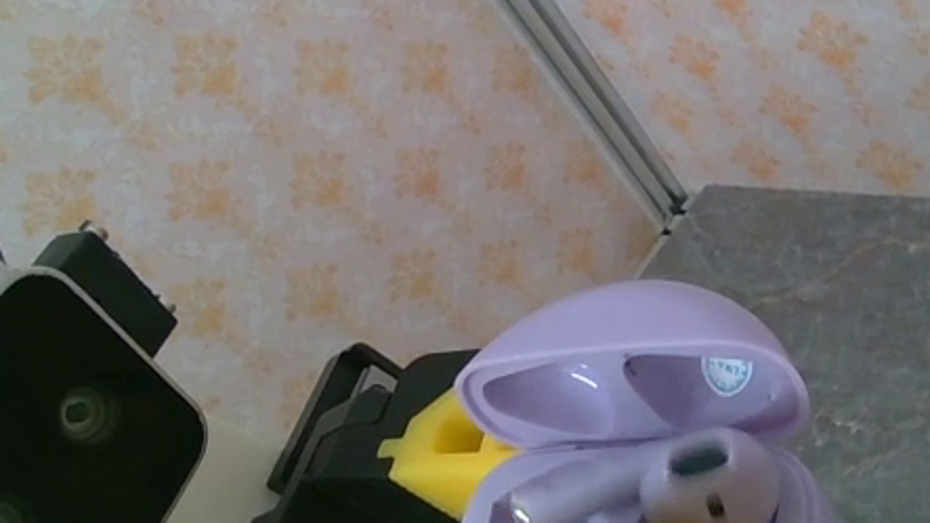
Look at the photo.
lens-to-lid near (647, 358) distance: 10.5 centimeters
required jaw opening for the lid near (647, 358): 2.2 centimeters
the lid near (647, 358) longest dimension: 4.3 centimeters
